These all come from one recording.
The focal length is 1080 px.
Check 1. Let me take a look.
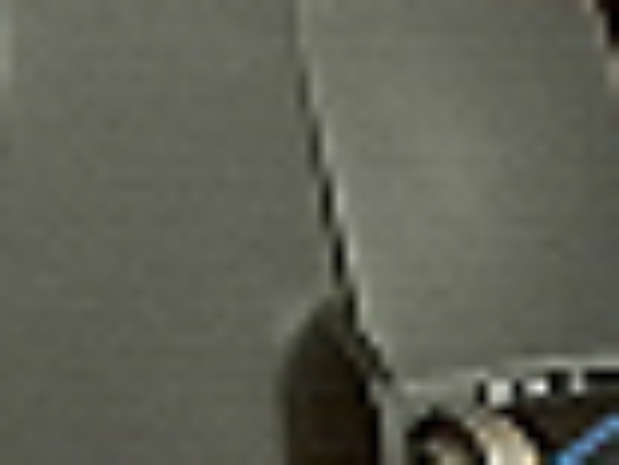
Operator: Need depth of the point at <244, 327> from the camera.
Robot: 426 millimeters.
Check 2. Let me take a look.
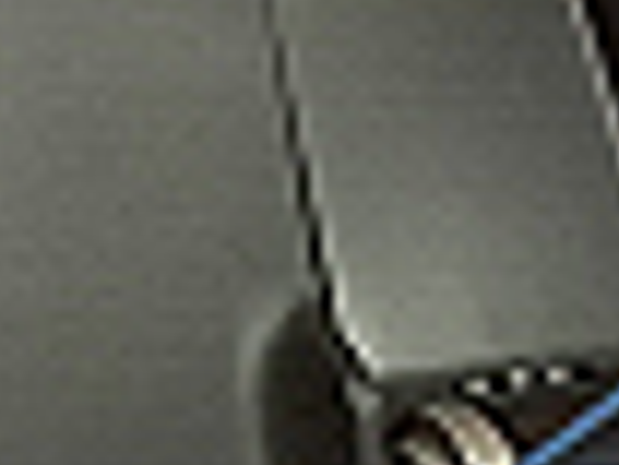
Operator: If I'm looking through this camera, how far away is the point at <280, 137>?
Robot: 456 millimeters.
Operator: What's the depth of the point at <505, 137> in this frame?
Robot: 528 millimeters.
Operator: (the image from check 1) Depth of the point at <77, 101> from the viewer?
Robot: 445 millimeters.
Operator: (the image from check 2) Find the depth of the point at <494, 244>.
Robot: 504 millimeters.
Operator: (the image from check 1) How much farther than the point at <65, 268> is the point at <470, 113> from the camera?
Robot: 104 millimeters.
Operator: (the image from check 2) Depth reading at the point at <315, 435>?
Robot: 412 millimeters.
